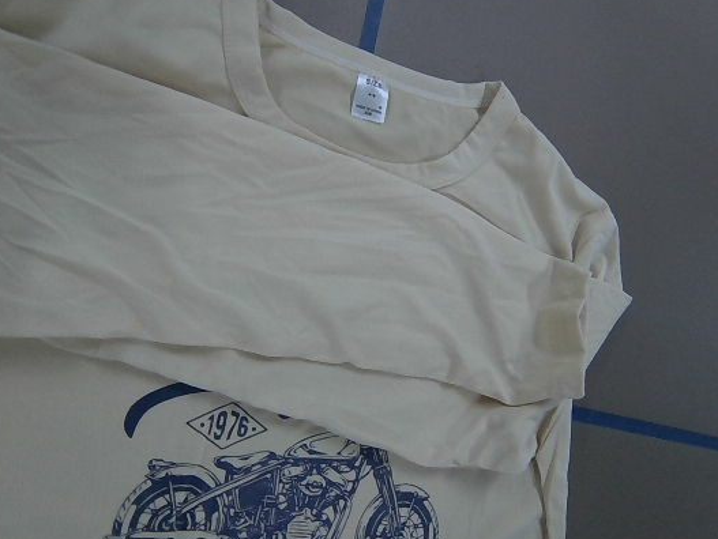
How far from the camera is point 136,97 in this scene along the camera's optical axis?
1.025 feet

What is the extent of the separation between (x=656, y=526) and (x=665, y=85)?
1.111 ft

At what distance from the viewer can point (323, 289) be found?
0.344 meters

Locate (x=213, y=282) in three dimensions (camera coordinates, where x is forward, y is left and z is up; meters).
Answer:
(0.318, 0.072, -0.006)

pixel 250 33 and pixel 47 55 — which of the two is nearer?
pixel 47 55

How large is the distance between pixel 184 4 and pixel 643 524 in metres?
0.441

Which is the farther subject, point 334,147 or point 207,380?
point 334,147

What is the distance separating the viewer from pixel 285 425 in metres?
0.330

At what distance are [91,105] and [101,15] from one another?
45 mm

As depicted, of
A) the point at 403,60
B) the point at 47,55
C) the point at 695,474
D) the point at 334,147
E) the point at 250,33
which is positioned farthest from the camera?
the point at 695,474

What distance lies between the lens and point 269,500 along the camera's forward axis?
12.67 inches

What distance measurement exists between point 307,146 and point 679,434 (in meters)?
0.348

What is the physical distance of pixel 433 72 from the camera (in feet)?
1.306

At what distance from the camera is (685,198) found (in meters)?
0.497

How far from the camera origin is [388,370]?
0.354 meters

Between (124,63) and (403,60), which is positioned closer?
(124,63)

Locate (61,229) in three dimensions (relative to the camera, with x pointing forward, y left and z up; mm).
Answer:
(291, 134, 18)

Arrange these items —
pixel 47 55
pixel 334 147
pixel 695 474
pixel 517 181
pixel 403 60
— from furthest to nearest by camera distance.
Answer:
pixel 695 474
pixel 517 181
pixel 403 60
pixel 334 147
pixel 47 55

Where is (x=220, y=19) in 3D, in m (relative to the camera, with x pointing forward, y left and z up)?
(0.325, 0.071, 0.127)

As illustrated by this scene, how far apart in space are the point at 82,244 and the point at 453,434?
0.722 feet

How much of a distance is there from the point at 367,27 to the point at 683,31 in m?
0.306

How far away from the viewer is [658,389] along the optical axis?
1.507 ft

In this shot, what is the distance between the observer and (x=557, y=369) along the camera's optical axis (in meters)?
0.386
